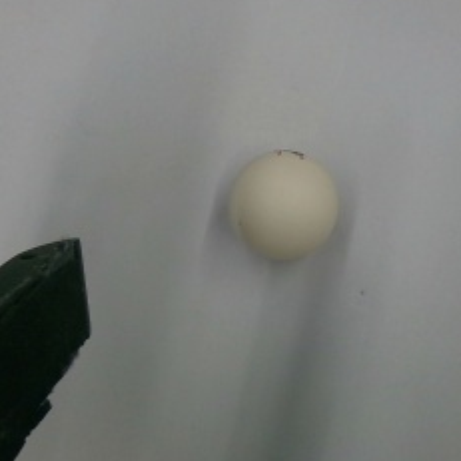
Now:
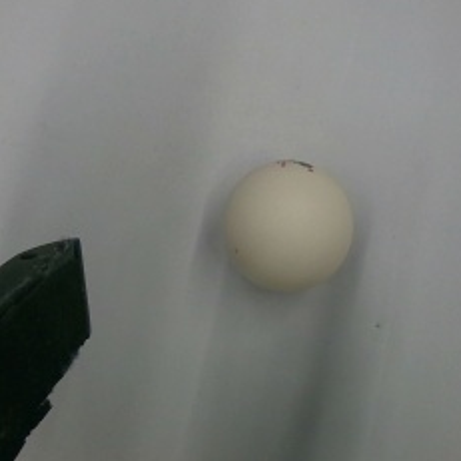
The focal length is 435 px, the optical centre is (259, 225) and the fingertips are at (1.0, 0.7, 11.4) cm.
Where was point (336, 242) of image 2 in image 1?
[322, 219]
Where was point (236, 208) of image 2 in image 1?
[237, 192]
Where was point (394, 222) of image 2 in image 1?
[378, 205]
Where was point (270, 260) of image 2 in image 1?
[265, 234]
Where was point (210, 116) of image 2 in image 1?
[220, 114]
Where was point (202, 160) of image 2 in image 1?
[212, 153]
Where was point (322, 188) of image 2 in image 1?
[311, 173]
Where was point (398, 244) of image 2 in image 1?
[381, 224]
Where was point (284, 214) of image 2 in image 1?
[277, 194]
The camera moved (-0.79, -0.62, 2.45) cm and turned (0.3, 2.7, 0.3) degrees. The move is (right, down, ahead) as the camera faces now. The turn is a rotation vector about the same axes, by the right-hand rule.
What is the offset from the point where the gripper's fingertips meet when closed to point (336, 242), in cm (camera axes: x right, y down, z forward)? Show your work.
Same point in image 1: (322, 219)
Lens distortion: small
Without the rotation = (322, 219) rotated by (-0.3, -2.7, -0.3) degrees = (301, 221)
Disparity in x = 301 - 336 = -35 px
Pixels from centre = 301 - 259 = 42 px
Depth = (focal length · move right - pixels from centre · move ahead) / disparity = (435 · (-0.79) - 42 · 2.45) / (-35) = (-343.65 - 102.9) / (-35) = -446.55 / (-35) = 12.8 cm
Right of the camera = (x - centre x) · depth / focal length = (336 - 259) · 12.8 / 435 = 2.3 cm
Down from the camera = (y - centre y) · depth / focal length = (242 - 225) · 12.8 / 435 = 0.5 cm
Offset = (right, down, depth) - fingertips = (2.3, 0.5, 12.8) - (1.0, 0.7, 11.4) = (1.3, -0.2, 1.4) cm
If I closed now, would that point be between the fingertips? maybe
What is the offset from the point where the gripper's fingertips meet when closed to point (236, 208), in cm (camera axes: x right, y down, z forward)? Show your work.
Same point in image 1: (237, 192)
Lens distortion: small
Without the rotation = (237, 192) rotated by (-0.3, -2.7, -0.3) degrees = (216, 194)
Disparity in x = 216 - 236 = -20 px
Pixels from centre = 216 - 259 = -43 px
Depth = (focal length · move right - pixels from centre · move ahead) / disparity = (435 · (-0.79) - (-43) · 2.45) / (-20) = (-343.65 - (-105.35)) / (-20) = -238.3 / (-20) = 11.9 cm
Right of the camera = (x - centre x) · depth / focal length = (236 - 259) · 11.9 / 435 = -0.6 cm
Down from the camera = (y - centre y) · depth / focal length = (208 - 225) · 11.9 / 435 = -0.5 cm
Offset = (right, down, depth) - fingertips = (-0.6, -0.5, 11.9) - (1.0, 0.7, 11.4) = (-1.6, -1.2, 0.5) cm
If I closed now, would that point be between the fingertips? maybe
